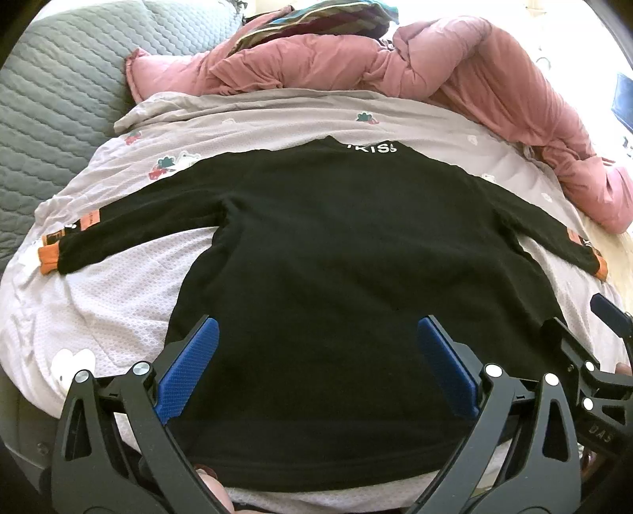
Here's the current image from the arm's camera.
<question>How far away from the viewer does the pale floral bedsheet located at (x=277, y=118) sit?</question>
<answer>The camera is 47.9 cm from the pale floral bedsheet located at (x=277, y=118).</answer>
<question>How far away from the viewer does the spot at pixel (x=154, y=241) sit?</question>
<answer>The camera is 23.0 cm from the spot at pixel (x=154, y=241).</answer>
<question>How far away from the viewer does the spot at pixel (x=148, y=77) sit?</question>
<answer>The camera is 48.0 cm from the spot at pixel (x=148, y=77).</answer>
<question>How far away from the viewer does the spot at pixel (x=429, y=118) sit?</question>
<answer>The camera is 52.4 cm from the spot at pixel (x=429, y=118).</answer>
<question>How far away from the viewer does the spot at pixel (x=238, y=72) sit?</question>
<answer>The camera is 47.6 cm from the spot at pixel (x=238, y=72).</answer>
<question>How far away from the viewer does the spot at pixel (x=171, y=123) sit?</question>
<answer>The camera is 48.1 cm from the spot at pixel (x=171, y=123).</answer>
